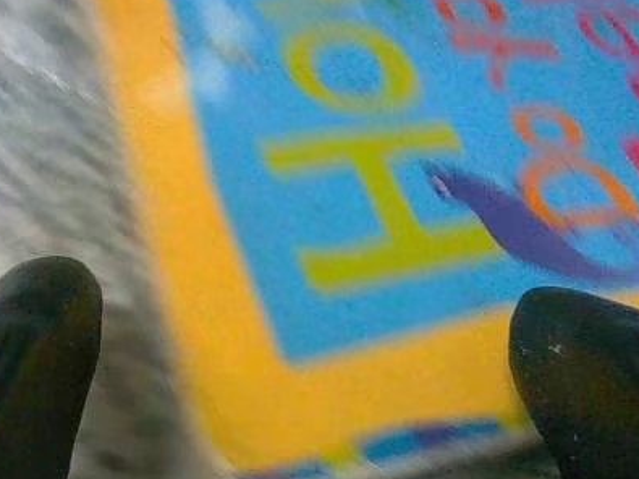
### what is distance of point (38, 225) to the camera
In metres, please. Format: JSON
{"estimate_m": 0.113}

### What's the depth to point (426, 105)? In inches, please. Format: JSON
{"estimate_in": 5.7}

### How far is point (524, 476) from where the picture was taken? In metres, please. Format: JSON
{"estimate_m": 0.104}

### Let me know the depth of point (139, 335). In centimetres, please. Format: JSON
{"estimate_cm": 10.5}

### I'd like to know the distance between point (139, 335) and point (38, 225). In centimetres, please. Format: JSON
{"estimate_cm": 2.8}

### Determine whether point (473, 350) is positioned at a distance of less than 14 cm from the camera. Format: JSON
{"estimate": true}

